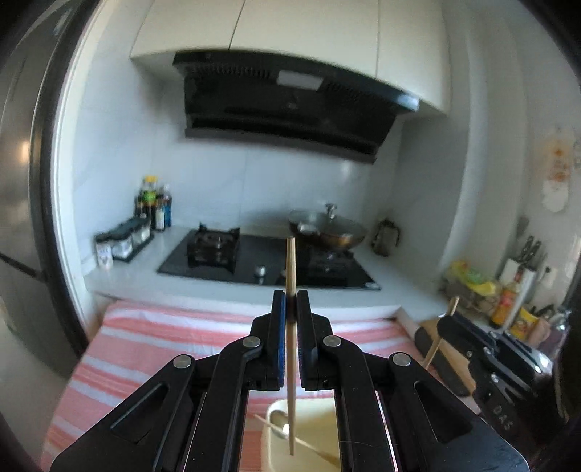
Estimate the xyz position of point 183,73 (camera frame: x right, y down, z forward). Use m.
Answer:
(-0.375, -0.594, 0.565)

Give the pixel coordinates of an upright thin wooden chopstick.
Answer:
[291,349]

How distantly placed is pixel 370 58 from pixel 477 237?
82.6cm

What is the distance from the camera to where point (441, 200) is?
0.756 metres

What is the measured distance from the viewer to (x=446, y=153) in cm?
70.8

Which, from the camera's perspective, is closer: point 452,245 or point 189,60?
point 189,60

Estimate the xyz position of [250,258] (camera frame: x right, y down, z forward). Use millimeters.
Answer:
(-143, 66, 820)

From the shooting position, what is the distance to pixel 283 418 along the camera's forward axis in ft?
0.754

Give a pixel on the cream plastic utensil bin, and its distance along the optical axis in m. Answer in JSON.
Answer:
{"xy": [316, 432], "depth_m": 0.262}

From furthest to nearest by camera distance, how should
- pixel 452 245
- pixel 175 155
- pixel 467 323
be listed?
pixel 175 155
pixel 452 245
pixel 467 323

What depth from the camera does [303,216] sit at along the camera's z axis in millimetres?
851

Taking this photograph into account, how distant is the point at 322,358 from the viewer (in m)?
0.072

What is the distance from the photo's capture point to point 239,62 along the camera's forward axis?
0.535 meters

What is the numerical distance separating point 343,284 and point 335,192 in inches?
20.82

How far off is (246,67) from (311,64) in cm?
21.1

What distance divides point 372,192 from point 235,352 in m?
1.188

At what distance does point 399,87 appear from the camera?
23.65 inches

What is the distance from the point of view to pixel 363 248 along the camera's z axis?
3.780 feet

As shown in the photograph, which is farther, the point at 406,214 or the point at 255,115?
the point at 406,214
